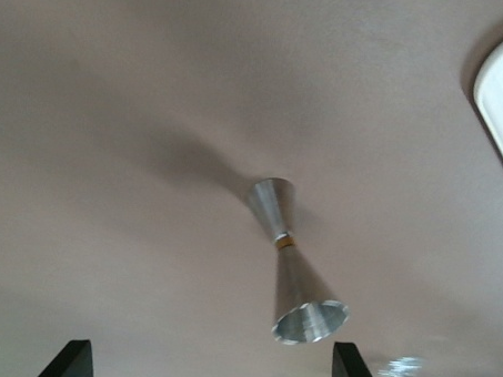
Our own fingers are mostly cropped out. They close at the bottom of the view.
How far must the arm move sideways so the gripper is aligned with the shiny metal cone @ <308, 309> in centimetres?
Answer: right: 5.4 centimeters
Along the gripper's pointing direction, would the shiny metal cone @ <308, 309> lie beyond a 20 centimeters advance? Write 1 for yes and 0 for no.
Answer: 0
